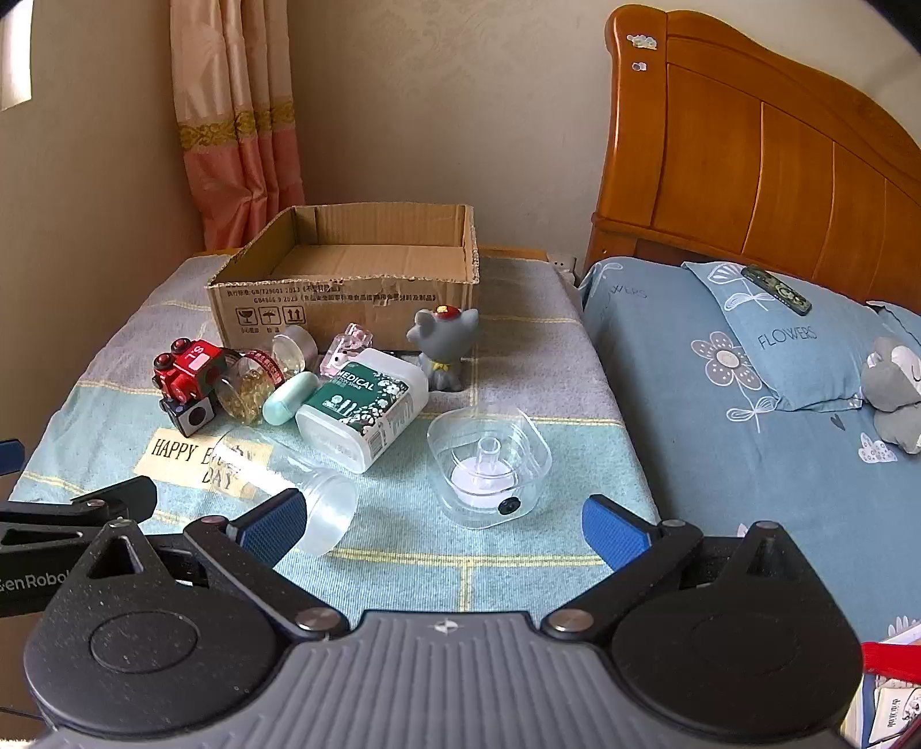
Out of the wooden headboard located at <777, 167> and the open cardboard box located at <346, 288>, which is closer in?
open cardboard box
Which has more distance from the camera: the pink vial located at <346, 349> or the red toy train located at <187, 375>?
pink vial
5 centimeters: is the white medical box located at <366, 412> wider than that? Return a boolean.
true
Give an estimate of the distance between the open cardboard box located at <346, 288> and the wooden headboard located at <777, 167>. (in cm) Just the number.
100.7
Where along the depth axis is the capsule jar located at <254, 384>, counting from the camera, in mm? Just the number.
316
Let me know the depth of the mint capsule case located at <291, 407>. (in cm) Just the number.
29.2
